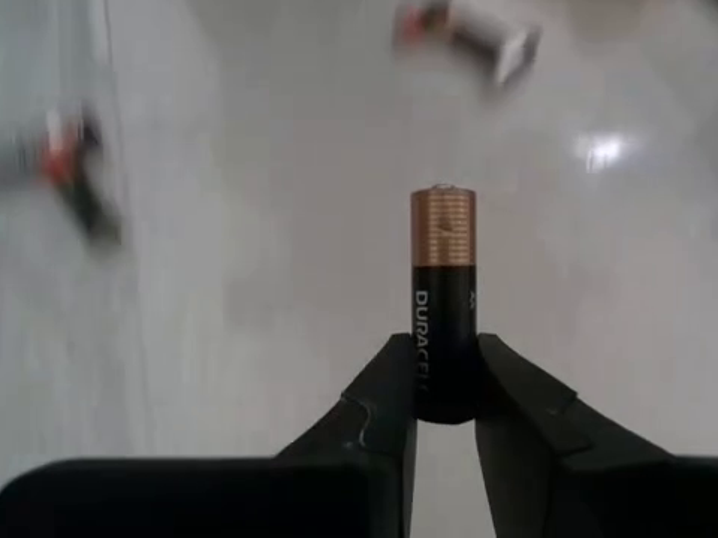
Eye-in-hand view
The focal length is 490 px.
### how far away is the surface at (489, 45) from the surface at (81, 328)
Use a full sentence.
A string stretched from the surface at (81, 328) to the surface at (489, 45) would measure 263 mm.

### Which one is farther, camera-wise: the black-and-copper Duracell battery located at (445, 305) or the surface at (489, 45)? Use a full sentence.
Given the black-and-copper Duracell battery located at (445, 305) and the surface at (489, 45), the farther one from the lens is the surface at (489, 45).

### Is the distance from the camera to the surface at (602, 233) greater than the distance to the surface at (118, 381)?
Yes.

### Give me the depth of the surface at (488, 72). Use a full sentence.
The z-distance from the camera to the surface at (488, 72) is 285 mm.

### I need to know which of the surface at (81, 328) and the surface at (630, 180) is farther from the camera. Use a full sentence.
Measured from the camera, the farther of the surface at (81, 328) and the surface at (630, 180) is the surface at (630, 180).

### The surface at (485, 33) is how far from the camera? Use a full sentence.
Relative to the camera, the surface at (485, 33) sits at a depth of 294 mm.

